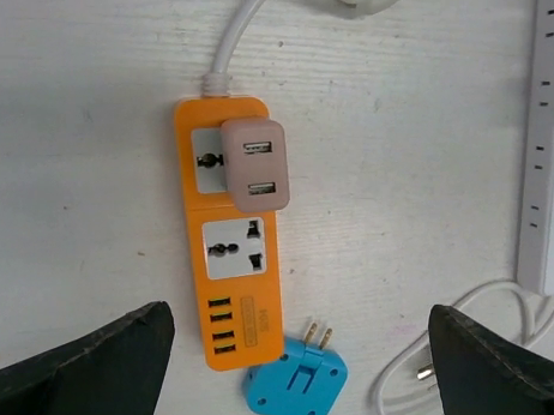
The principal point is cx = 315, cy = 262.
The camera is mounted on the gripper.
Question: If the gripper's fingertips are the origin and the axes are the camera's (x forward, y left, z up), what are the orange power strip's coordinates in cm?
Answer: 11.9, 4.0, 1.8

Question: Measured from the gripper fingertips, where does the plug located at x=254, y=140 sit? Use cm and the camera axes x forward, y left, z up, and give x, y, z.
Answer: 5.6, 2.1, 7.0

